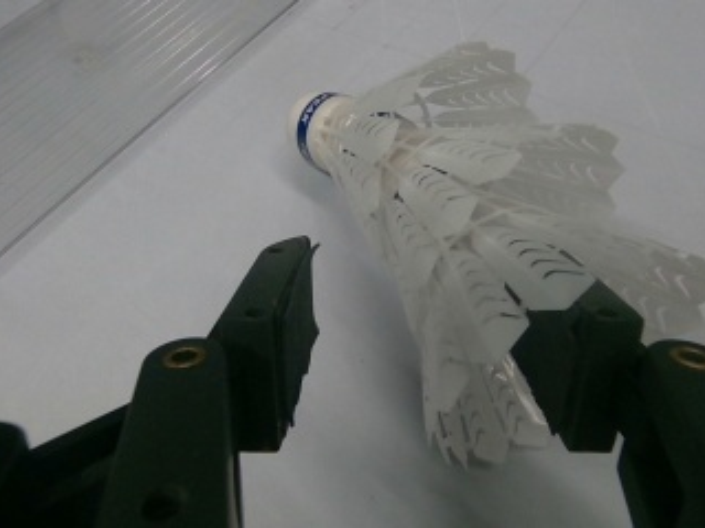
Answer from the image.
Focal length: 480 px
the spot at pixel x=437, y=313 depth (from camera) (centimetres)	8.7
lens-to-bin at pixel x=38, y=108 distance (centimetres)	23.0
viewer distance to the spot at pixel x=556, y=119 (centimetres)	16.6
distance the spot at pixel x=556, y=119 to the bin at pixel x=38, y=108 (centimetres)	23.0
depth reading for the spot at pixel x=188, y=179 (centimetres)	18.7
nearest pick (the spot at pixel x=73, y=170, the spot at pixel x=666, y=408)	spot at pixel x=666, y=408
farthest of the spot at pixel x=373, y=315 and the spot at pixel x=476, y=328	spot at pixel x=373, y=315
